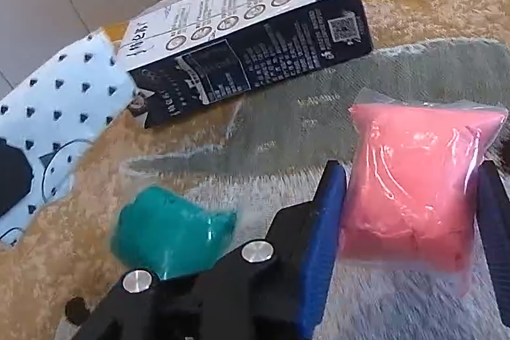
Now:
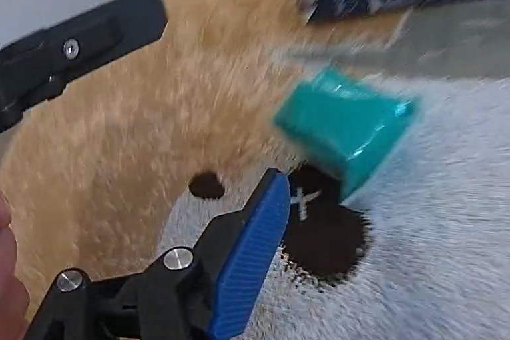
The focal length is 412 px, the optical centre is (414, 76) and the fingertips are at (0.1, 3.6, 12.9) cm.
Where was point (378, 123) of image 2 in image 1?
[193, 245]
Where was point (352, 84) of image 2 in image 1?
[175, 200]
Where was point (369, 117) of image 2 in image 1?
[185, 239]
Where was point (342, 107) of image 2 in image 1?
[161, 229]
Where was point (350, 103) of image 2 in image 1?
[168, 224]
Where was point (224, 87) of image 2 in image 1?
[82, 206]
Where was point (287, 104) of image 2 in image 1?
[116, 230]
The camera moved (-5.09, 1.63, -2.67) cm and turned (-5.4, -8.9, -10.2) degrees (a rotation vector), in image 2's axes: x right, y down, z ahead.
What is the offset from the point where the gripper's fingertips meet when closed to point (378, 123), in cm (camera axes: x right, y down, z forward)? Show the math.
Same point in image 1: (193, 245)
Lens distortion: too large to triangulate
Depth by eye ≈ 16.3 cm
Right of the camera = (x - centre x) * depth / focal length = (378 - 414) * 16.3 / 412 = -1.4 cm
Down from the camera = (y - centre y) * depth / focal length = (123 - 76) * 16.3 / 412 = 1.9 cm
Offset = (right, down, depth) - fingertips = (-1.4, 1.9, 16.3) - (0.1, 3.6, 12.9) = (-1.5, -1.7, 3.4) cm
Is that point where the fingertips would close? no
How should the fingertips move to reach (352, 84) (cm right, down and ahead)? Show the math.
Same point in image 1: (175, 200)
Lens distortion: too large to triangulate
Depth by eye ≈ 17.6 cm
Right of the camera = (x - centre x) * depth / focal length = (352 - 414) * 17.6 / 412 = -2.6 cm
Down from the camera = (y - centre y) * depth / focal length = (84 - 76) * 17.6 / 412 = 0.3 cm
Offset = (right, down, depth) - fingertips = (-2.6, 0.3, 17.6) - (0.1, 3.6, 12.9) = (-2.7, -3.3, 4.7) cm
Is that point where the fingertips would close? no
